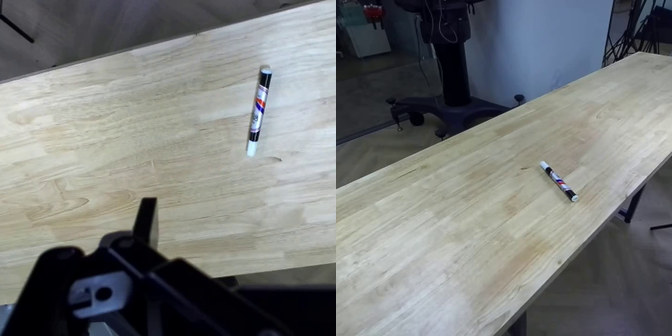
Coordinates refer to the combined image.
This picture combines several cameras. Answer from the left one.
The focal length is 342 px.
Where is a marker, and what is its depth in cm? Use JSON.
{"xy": [259, 112], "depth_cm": 53.6}
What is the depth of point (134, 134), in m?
0.586
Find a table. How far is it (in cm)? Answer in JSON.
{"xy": [74, 140], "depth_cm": 59.9}
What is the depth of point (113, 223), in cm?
69.7
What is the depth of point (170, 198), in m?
0.654
